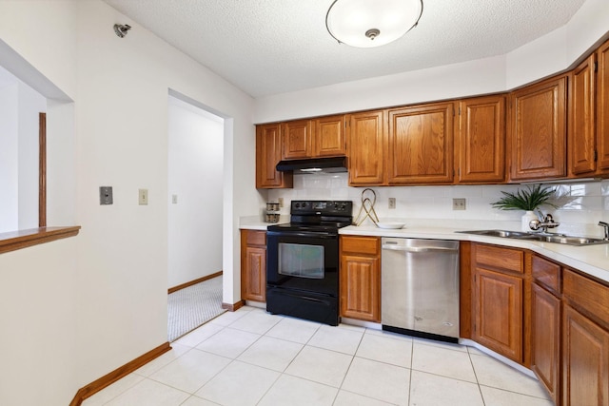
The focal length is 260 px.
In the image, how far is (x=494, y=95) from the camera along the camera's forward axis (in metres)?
2.28

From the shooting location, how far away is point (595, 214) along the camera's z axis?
197 cm

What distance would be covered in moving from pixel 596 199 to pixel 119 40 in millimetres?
3560

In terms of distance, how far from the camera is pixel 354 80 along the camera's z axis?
2.72 metres

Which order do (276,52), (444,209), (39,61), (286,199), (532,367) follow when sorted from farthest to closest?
1. (286,199)
2. (444,209)
3. (276,52)
4. (532,367)
5. (39,61)

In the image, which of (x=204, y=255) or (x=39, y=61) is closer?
(x=39, y=61)

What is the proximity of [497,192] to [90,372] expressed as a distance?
11.2 ft

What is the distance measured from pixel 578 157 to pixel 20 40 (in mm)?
3086

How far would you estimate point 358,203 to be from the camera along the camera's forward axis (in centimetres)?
302

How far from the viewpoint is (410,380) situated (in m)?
1.71

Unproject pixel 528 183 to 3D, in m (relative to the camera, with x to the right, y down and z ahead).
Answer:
(2.00, -0.17, 2.35)

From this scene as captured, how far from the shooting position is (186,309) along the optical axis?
2859mm

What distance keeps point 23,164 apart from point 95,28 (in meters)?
1.63

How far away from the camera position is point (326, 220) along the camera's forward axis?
304cm

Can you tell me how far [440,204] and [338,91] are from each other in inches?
62.2

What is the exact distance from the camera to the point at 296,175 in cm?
331

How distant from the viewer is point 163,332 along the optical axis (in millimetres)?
2061

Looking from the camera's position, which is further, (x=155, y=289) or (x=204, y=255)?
(x=204, y=255)

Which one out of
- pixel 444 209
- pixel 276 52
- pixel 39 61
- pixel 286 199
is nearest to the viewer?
pixel 39 61

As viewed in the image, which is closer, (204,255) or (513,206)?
(513,206)

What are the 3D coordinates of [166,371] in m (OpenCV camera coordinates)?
(-0.95, 1.15, 1.81)

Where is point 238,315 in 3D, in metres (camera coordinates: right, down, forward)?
(-0.69, 1.16, 2.74)

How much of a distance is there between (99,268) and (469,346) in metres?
2.74
